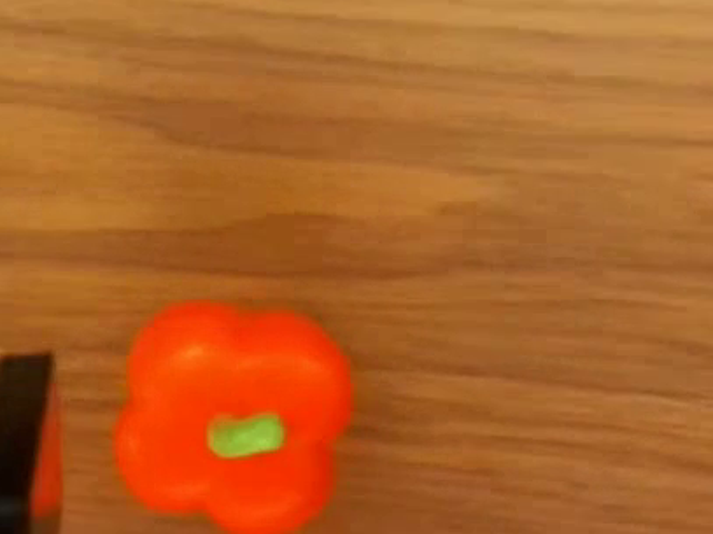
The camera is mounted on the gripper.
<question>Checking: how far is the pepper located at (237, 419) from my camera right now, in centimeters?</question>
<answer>26.9 cm from the camera.</answer>
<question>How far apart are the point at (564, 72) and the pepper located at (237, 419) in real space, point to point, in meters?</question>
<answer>They're about 0.109 m apart.</answer>
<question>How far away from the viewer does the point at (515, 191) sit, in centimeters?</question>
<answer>The depth is 30.3 cm.</answer>
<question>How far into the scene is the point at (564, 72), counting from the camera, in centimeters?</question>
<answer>Close to 29.9 cm.</answer>
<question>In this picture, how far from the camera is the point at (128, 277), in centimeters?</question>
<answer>It's roughly 30.4 cm from the lens.</answer>
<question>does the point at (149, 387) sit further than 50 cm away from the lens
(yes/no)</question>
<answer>No</answer>
